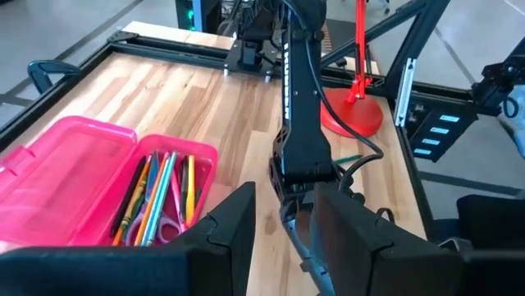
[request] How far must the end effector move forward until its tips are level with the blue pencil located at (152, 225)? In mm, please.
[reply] ~216 millimeters
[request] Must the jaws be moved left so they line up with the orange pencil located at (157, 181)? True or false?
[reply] true
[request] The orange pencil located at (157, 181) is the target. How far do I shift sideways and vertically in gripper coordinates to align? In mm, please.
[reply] left: 182 millimeters, then down: 136 millimeters
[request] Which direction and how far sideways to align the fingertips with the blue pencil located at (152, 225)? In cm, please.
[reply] left: 16.8 centimeters
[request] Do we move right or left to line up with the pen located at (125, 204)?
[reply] left
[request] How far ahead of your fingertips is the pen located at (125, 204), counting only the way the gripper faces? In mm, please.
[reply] ~248 millimeters
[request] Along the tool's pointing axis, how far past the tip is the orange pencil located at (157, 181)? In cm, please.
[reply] ~28.5 centimeters
